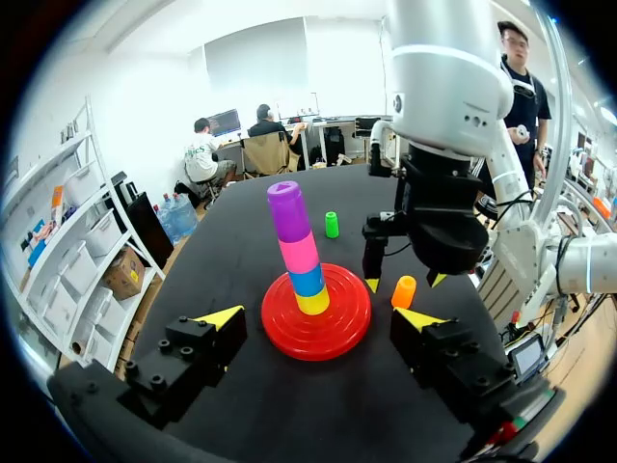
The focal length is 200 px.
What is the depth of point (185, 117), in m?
2.213
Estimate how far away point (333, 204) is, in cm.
57.3
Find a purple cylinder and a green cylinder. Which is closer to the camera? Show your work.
Purple cylinder: pixel (285, 202), depth ≈ 18.3 cm
Green cylinder: pixel (331, 216), depth ≈ 42.3 cm
Compare the depths: 18.3 < 42.3
Answer: purple cylinder
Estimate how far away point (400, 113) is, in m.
0.128
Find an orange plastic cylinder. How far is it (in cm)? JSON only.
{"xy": [406, 286], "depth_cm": 25.9}
